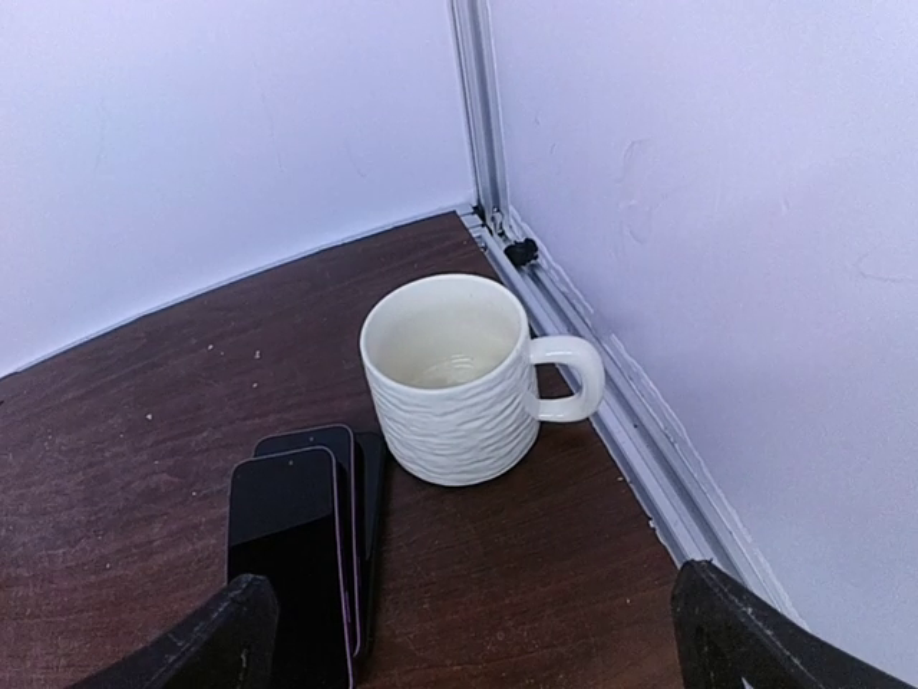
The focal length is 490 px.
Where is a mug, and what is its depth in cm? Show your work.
Location: (451, 358)
Endpoints: (414, 282), (527, 452)
Span in the image = sqrt((527 - 414)^2 + (452 - 282)^2) = 204 px
Actual span ≈ 12.0 cm
Depth = focal length * actual span / span in the image = 490 * 12.0 / 204 = 28.8 cm
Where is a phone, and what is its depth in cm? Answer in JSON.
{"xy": [289, 538], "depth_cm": 23.8}
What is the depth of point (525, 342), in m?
0.243
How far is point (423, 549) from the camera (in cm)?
25.6
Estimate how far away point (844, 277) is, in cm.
14.5
